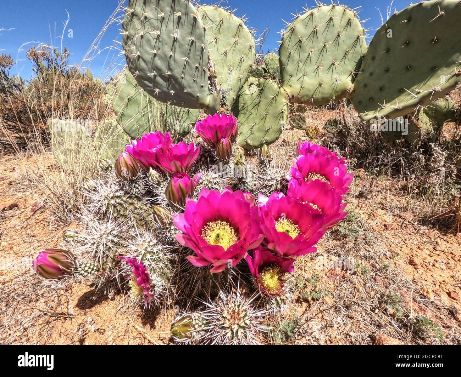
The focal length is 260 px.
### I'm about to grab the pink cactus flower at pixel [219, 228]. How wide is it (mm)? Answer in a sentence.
The pink cactus flower at pixel [219, 228] is roughly 78 mm across.

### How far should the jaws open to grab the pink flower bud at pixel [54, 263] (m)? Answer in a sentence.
To grasp the pink flower bud at pixel [54, 263], the gripper must open about 0.031 m.

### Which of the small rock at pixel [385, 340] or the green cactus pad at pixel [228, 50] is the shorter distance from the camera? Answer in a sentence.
From the camera's viewpoint, the closer of the small rock at pixel [385, 340] and the green cactus pad at pixel [228, 50] is the small rock.

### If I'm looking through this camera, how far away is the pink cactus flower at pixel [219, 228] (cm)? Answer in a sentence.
The camera sees the pink cactus flower at pixel [219, 228] at a depth of 26.0 cm.

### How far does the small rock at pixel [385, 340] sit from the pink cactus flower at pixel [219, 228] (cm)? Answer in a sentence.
Going straight from the pink cactus flower at pixel [219, 228] to the small rock at pixel [385, 340] covers 21.2 cm.

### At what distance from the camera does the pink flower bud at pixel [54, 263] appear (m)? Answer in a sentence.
From the lens, the pink flower bud at pixel [54, 263] is about 0.275 m away.

